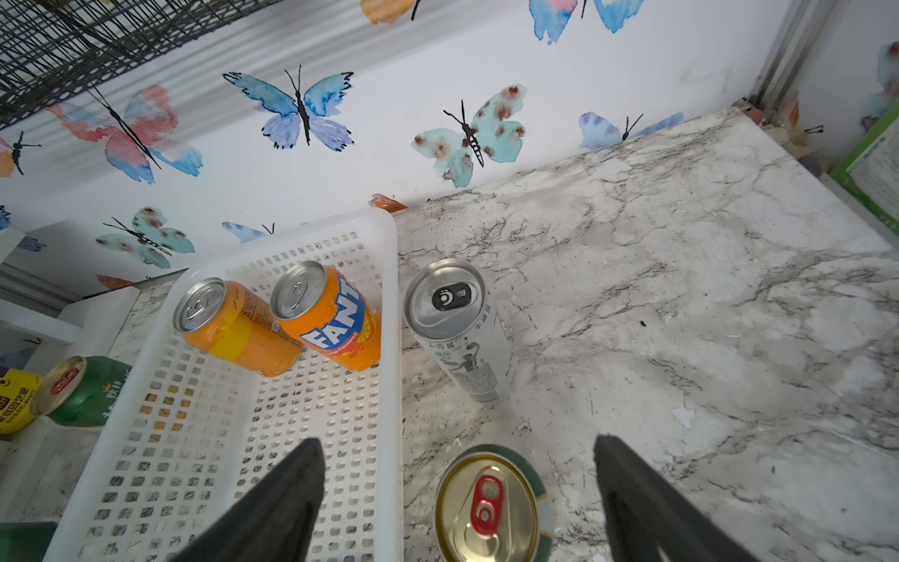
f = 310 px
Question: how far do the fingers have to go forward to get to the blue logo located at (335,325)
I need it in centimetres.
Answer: 16.0 centimetres

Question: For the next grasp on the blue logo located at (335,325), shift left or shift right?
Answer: left

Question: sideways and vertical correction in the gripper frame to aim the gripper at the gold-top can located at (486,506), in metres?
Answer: right: 0.017 metres, down: 0.080 metres

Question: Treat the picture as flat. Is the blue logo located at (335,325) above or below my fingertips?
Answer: above

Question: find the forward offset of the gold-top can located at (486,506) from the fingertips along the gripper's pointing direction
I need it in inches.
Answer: 1.3 inches

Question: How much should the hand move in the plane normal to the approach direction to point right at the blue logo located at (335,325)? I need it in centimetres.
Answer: left: 10.1 centimetres, down: 6.5 centimetres

